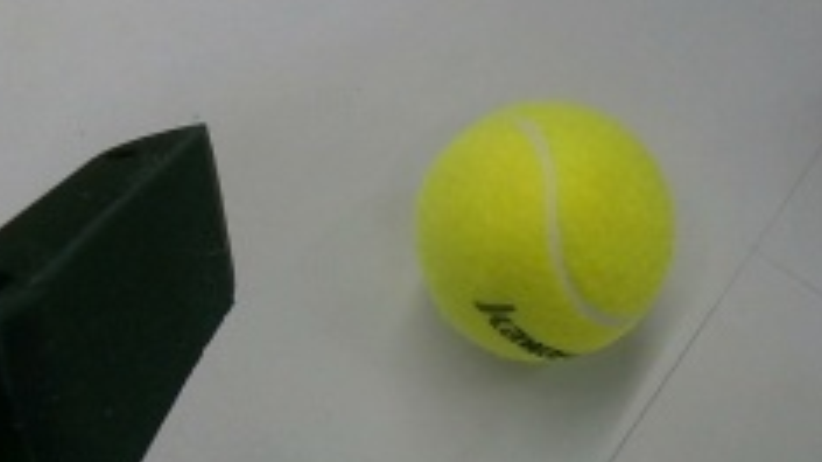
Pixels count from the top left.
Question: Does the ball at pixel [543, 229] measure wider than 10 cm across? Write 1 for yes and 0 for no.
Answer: 0

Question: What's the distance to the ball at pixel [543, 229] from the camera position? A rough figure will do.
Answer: 17 cm

